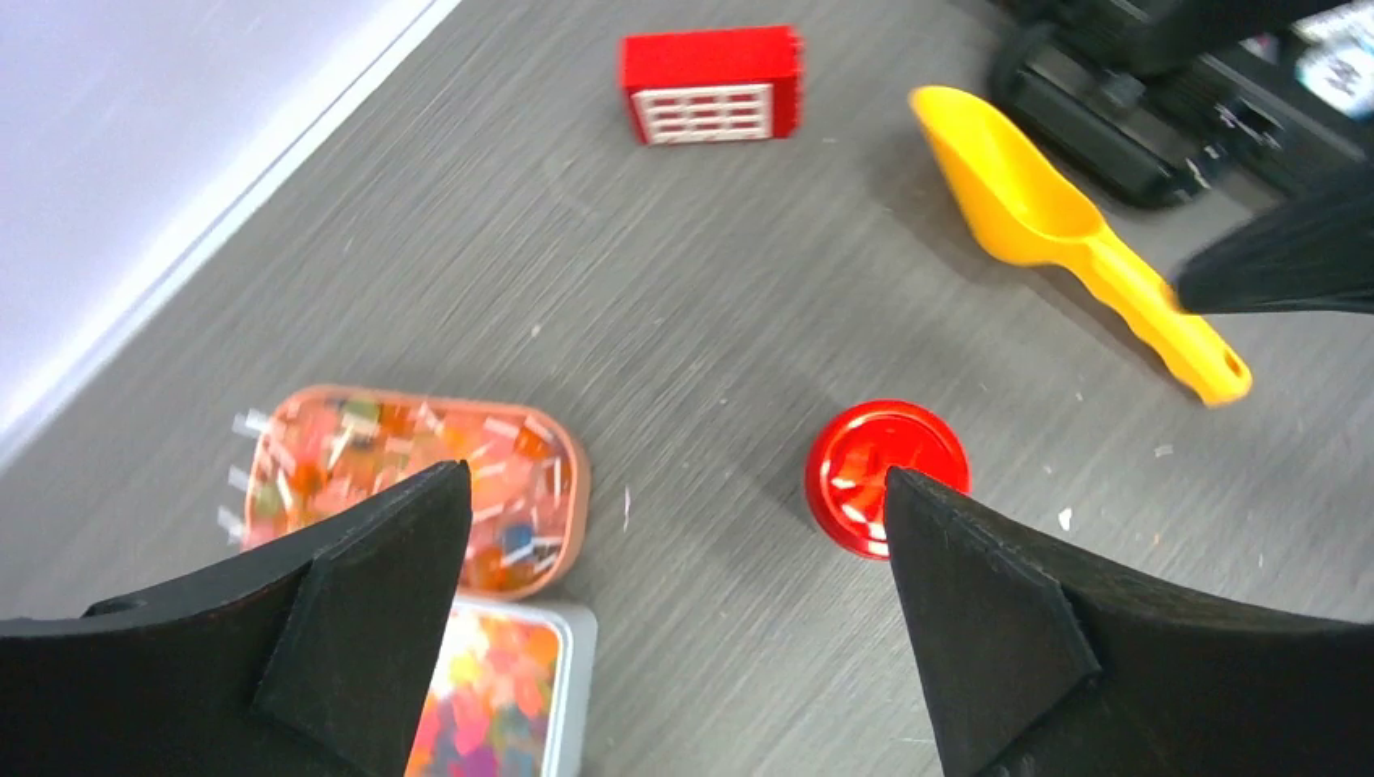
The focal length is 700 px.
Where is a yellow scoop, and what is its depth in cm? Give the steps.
Location: (1037, 222)
Opposite edges: (911, 101), (1220, 404)
Apparent span = √((1220 − 911)² + (404 − 101)²) = 433 px
True span ≈ 22.8 cm
Depth = focal length × true span / apparent span = 700 × 22.8 / 433 = 36.9 cm
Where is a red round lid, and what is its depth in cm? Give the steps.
Location: (885, 433)
Opposite edges: (819, 522), (941, 421)
Apparent span = √((941 − 819)² + (522 − 421)²) = 158 px
True span ≈ 6.3 cm
Depth = focal length × true span / apparent span = 700 × 6.3 / 158 = 27.9 cm
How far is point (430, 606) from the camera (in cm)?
12.6
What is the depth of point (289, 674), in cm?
8.1
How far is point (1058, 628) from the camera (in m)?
0.080
